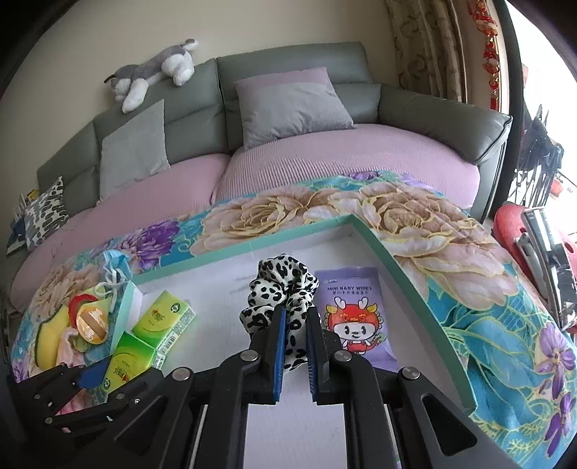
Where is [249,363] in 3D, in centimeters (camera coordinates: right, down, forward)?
(-1.5, 3.8, 7.1)

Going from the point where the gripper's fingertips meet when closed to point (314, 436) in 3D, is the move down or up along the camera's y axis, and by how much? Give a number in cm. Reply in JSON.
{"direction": "down", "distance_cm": 9.2}

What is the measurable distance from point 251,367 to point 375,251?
18.1 cm

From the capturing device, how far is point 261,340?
0.293ft

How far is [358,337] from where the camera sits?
154 millimetres

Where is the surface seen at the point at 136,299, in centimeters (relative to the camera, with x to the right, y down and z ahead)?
(-19.8, 5.6, 22.7)

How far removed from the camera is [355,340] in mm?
152

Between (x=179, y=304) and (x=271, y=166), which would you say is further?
(x=271, y=166)

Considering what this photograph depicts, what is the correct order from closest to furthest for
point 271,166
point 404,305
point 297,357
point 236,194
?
point 297,357 → point 404,305 → point 236,194 → point 271,166

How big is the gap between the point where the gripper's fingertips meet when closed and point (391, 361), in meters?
0.086

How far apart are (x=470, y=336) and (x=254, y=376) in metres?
0.179

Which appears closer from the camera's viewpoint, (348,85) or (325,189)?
(325,189)

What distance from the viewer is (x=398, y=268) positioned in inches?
7.14

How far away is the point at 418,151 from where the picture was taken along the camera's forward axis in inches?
19.32

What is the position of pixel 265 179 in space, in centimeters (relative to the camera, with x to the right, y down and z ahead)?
(-5.8, -16.6, 46.6)

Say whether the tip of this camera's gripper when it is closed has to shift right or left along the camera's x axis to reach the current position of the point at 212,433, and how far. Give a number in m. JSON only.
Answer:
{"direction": "left", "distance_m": 0.021}

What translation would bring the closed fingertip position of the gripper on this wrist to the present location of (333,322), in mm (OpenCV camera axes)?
(31, 16, 37)

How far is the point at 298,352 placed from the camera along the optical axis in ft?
0.342

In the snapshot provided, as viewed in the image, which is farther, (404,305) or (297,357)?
(404,305)

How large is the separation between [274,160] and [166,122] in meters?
0.700

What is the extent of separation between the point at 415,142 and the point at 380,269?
562 millimetres

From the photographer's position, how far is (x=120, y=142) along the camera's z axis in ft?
2.223

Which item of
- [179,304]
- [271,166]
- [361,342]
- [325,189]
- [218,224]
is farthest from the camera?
[271,166]

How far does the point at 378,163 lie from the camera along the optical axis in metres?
0.446

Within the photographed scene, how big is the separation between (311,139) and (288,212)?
41.2 centimetres

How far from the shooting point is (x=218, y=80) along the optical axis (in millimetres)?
790

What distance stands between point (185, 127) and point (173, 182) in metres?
0.417
